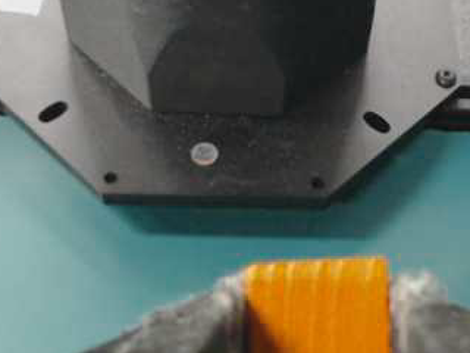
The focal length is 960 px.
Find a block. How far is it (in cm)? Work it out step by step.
Pixel: (319, 328)
Opposite edges: (248, 335), (391, 329)
Size in the image = sqrt((391 - 248)^2 + (335 - 329)^2) = 143 px
Actual size ≈ 2.1 cm
Distance from the camera = focal length * actual size / size in the image = 960 * 2.1 / 143 = 14.1 cm
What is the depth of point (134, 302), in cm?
35.2
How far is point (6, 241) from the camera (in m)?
0.361
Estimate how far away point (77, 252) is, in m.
0.361
